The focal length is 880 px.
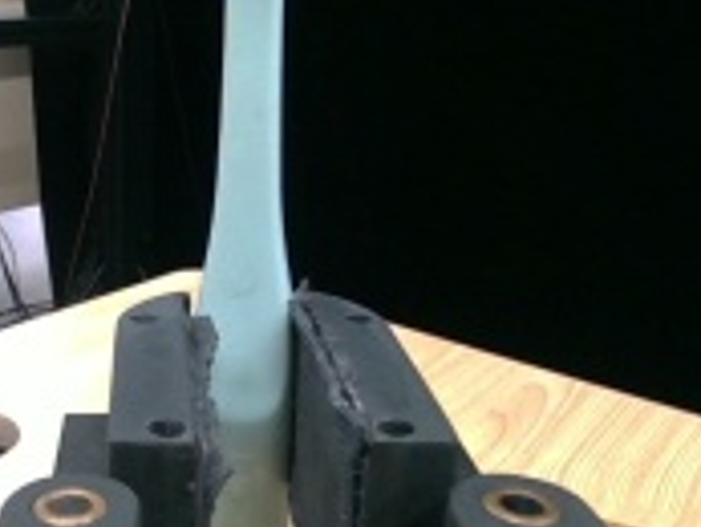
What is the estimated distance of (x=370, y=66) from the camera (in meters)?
1.17

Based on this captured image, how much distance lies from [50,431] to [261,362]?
11.53 inches

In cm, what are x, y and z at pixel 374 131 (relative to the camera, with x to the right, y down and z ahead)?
(2.5, -16.8, 118.2)

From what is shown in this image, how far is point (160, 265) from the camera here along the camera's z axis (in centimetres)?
141.5

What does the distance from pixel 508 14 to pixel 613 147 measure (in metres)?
0.19

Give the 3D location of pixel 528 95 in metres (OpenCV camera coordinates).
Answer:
(0.191, -0.186, 1.064)

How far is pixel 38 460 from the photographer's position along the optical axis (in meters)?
0.34

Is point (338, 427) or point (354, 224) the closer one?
point (338, 427)

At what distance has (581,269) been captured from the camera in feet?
3.51

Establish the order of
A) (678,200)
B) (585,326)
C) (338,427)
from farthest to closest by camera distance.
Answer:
(585,326), (678,200), (338,427)

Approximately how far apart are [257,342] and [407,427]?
0.083 feet

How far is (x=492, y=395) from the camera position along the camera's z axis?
44.0cm

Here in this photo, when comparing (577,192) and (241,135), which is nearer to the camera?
(241,135)

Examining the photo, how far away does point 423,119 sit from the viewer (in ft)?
3.74

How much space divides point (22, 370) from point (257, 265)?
34.9 cm

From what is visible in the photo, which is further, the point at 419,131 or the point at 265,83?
the point at 419,131

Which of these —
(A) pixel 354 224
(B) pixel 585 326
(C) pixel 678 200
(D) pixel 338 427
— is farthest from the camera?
(A) pixel 354 224

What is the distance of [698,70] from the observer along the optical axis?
0.97 metres

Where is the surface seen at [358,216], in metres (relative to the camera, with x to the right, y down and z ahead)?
(0.006, -0.061, 1.219)

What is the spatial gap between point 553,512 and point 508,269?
105.6 cm

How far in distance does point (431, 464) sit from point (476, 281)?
3.517 feet

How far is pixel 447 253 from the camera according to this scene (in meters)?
1.16

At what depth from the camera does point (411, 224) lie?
1.18 meters
